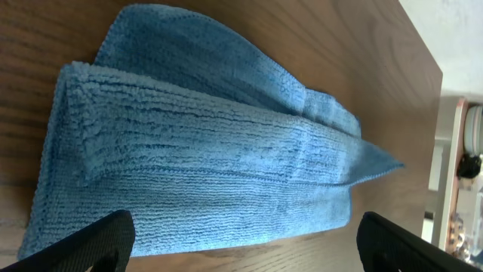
the blue cloth at [230, 165] span across: 13.9 centimeters
measured depth of the blue cloth at [230, 165]: 15.6 centimeters
